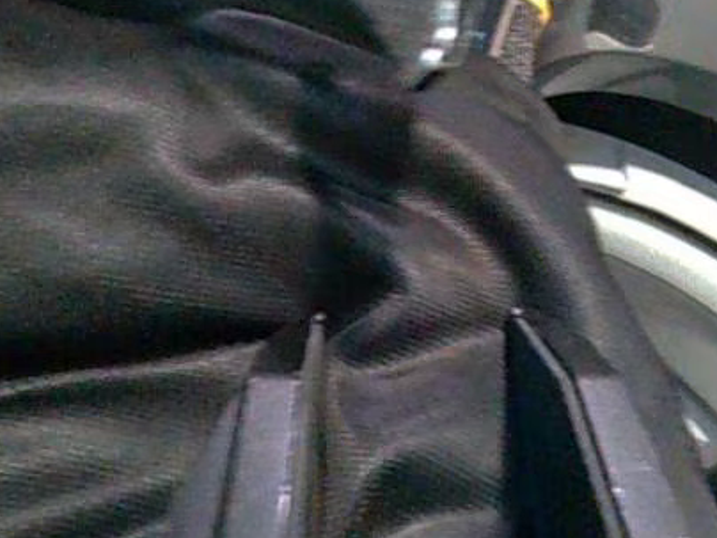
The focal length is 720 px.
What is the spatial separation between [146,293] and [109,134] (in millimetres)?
32

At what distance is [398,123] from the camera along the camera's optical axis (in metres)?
0.129

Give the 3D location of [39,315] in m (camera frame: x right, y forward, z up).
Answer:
(-0.049, 0.109, -0.007)

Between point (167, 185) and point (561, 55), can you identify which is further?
point (561, 55)

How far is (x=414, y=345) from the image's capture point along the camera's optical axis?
0.115 meters

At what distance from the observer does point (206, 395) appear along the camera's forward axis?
109 millimetres

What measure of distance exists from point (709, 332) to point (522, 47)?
0.662ft

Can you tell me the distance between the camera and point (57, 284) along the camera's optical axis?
10.9 cm

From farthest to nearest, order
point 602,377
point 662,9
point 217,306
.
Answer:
point 662,9
point 217,306
point 602,377

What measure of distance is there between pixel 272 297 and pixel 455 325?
0.030m

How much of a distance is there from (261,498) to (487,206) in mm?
71

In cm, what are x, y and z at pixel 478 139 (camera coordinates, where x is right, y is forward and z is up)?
(2.2, 13.2, 2.4)

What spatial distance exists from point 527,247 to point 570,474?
5.1 cm

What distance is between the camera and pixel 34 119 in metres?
0.122

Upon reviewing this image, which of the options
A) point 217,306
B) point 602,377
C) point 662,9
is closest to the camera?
point 602,377

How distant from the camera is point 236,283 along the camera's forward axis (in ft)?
0.384

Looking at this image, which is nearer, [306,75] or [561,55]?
[306,75]

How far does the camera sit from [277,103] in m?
0.133

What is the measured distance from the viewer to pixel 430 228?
0.409ft

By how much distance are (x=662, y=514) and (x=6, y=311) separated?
0.093 meters

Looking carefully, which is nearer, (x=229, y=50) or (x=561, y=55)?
(x=229, y=50)

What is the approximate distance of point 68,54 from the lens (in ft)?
0.429

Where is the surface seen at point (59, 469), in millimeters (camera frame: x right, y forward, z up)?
(-43, 102, -29)
